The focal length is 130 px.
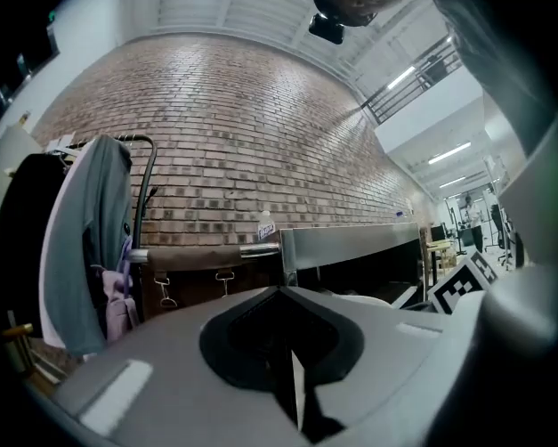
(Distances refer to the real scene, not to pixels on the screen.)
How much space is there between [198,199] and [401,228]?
2.953 feet

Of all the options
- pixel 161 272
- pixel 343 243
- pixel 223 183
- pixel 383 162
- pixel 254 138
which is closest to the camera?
pixel 161 272

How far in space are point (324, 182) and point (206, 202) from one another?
0.870 meters

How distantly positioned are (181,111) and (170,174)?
1.791 ft

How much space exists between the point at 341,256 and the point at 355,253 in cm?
4.9

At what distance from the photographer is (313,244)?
25.5 centimetres

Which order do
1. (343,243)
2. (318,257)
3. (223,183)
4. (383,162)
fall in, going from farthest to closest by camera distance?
(383,162), (223,183), (343,243), (318,257)

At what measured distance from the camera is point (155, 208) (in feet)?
1.684

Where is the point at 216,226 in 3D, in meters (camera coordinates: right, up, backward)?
(-0.304, -0.016, -0.622)

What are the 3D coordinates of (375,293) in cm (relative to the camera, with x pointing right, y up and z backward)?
(43.5, -31.9, -49.4)

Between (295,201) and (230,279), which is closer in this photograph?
(230,279)

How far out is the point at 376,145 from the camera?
2.053m

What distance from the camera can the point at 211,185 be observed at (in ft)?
2.142

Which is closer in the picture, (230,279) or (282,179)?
(230,279)

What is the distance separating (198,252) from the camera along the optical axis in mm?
189

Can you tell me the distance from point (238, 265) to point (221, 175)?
636mm

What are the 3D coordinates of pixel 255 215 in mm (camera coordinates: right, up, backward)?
(-126, 46, -722)

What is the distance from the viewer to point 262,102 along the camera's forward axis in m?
0.984

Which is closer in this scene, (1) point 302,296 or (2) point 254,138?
(1) point 302,296

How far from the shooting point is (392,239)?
361 millimetres

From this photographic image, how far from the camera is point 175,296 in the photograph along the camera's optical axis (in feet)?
0.579

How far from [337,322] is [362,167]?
189.7cm

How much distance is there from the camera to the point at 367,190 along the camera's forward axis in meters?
1.360
